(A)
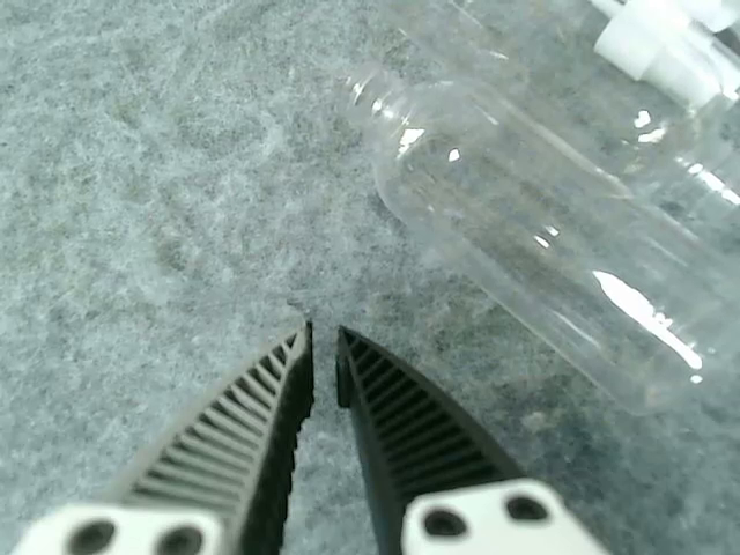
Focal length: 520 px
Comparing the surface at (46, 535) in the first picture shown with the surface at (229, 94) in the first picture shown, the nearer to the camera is the surface at (46, 535) in the first picture shown.
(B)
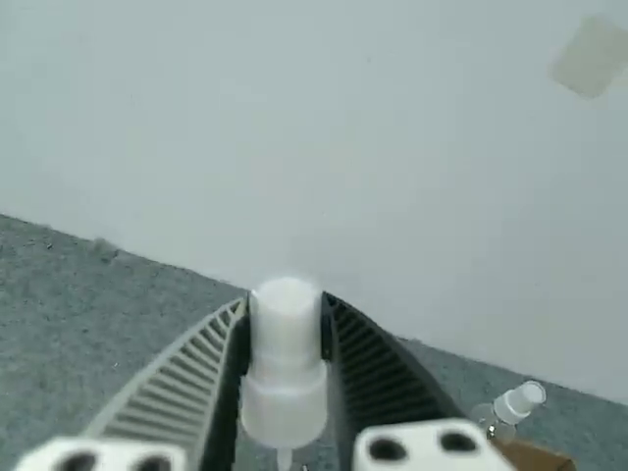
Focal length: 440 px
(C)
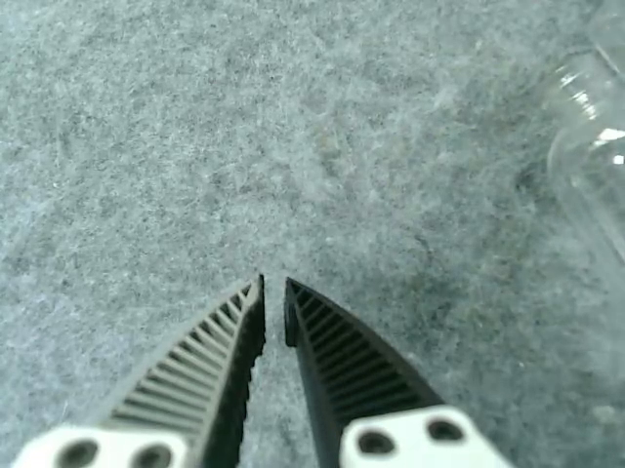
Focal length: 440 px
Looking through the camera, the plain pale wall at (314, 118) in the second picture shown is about 462 millimetres away.
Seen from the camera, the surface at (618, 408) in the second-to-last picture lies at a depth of 619 millimetres.
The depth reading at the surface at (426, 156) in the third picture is 150 millimetres.
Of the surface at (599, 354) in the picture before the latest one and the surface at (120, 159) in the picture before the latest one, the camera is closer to the surface at (120, 159) in the picture before the latest one.
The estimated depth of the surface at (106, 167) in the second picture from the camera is 504 millimetres.
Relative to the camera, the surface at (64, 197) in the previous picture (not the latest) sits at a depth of 531 millimetres.
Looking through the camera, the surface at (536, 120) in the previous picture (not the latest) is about 434 millimetres away.
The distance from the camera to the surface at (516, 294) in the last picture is 138 millimetres.
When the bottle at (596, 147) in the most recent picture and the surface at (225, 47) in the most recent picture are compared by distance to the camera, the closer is the bottle at (596, 147) in the most recent picture.
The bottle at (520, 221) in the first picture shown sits 147 millimetres from the camera.
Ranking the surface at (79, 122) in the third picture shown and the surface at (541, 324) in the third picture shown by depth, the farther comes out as the surface at (79, 122) in the third picture shown.
